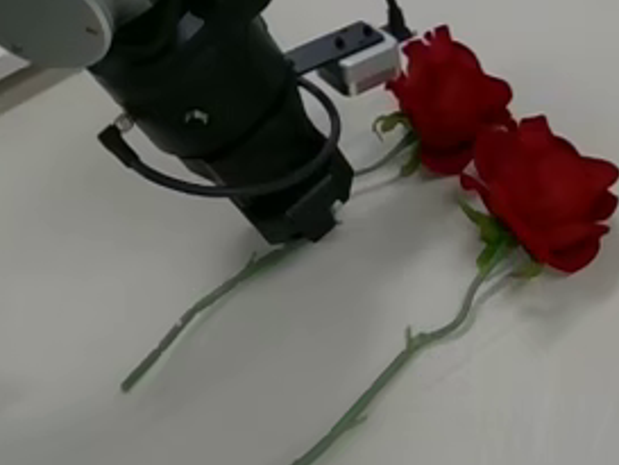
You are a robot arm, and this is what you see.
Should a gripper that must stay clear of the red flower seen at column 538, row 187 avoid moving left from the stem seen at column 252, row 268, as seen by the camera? No
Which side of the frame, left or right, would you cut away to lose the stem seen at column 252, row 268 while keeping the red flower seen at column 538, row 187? Left
